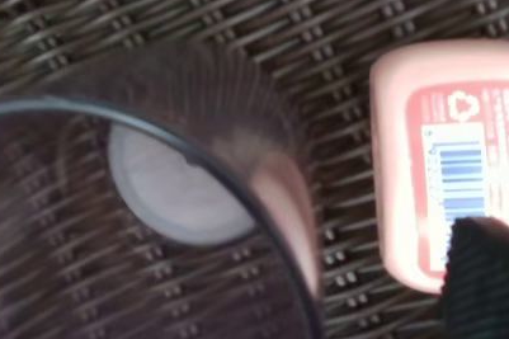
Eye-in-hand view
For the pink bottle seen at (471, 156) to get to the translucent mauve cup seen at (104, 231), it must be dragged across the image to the left.
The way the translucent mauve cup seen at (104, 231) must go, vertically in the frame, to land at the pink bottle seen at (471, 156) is up.
